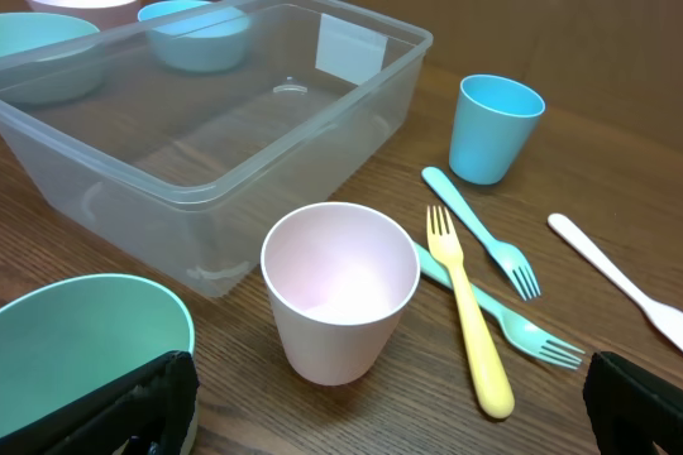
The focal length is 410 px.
- Which way must the yellow fork seen at x=491, y=383 move to reach the white spoon seen at x=668, y=317, left or right?
(1) left (2) right
- (2)
- Pick right or left: which way should the blue cup seen at x=485, y=156 move to be centred horizontally in this photo?
(1) right (2) left
- (2)
- Is the blue cup seen at x=485, y=156 too wide for fingers limited to a 8.9 cm opening?
(1) Yes (2) No
- (2)
- quick one: in the image, would the teal utensil seen at x=507, y=254 go down or up to get to the blue cup seen at x=485, y=156?
(1) up (2) down
- (1)
- In the image, should the blue cup seen at x=485, y=156 move up or down to reach the white spoon seen at x=668, y=317?
(1) up (2) down
- (2)
- Horizontally in the photo, is the path from the white spoon seen at x=668, y=317 to the teal utensil seen at x=507, y=254 to the right or to the left?
(1) right (2) left
- (2)
- Up or down: where is the teal utensil seen at x=507, y=254 in the image relative to the yellow fork seen at x=491, y=383?
(1) up (2) down
- (1)
- Pick farther or closer: relative to the camera, which way must the blue cup seen at x=485, y=156 move to reach the yellow fork seen at x=491, y=383?
(1) closer (2) farther
- (1)
